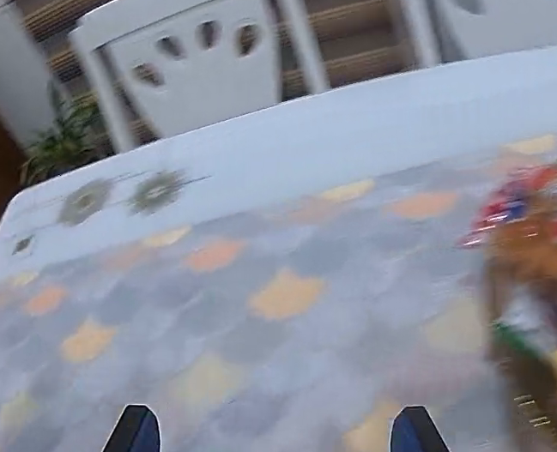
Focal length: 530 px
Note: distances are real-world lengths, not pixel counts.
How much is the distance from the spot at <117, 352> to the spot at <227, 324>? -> ~0.106 m
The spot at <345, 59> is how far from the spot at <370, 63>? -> ~0.091 m
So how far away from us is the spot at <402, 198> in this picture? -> ~0.470 m
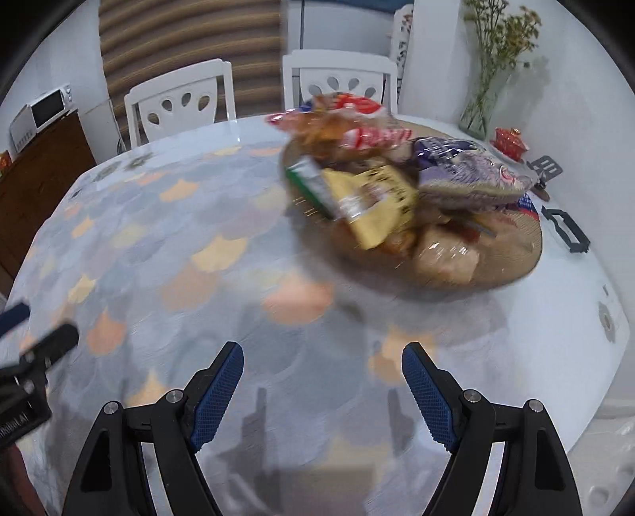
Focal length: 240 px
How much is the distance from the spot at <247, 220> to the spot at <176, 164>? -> ~0.233 m
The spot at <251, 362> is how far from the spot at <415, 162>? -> ~0.185 m
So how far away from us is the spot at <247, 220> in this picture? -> ~0.243 m
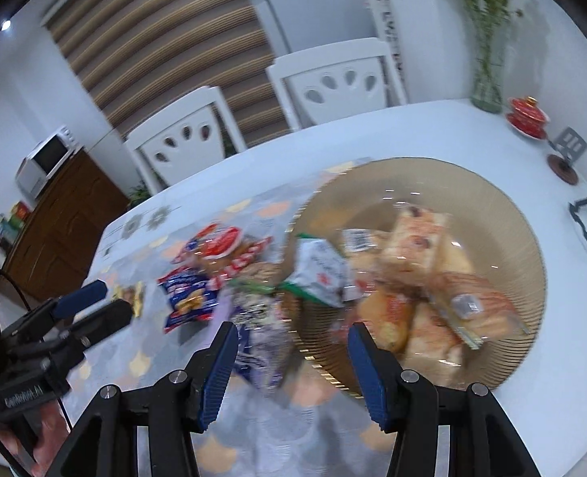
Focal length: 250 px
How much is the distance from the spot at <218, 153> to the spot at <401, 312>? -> ~0.709 m
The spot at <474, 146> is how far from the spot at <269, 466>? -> ~0.604 m
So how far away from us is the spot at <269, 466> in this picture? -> ~0.171 m
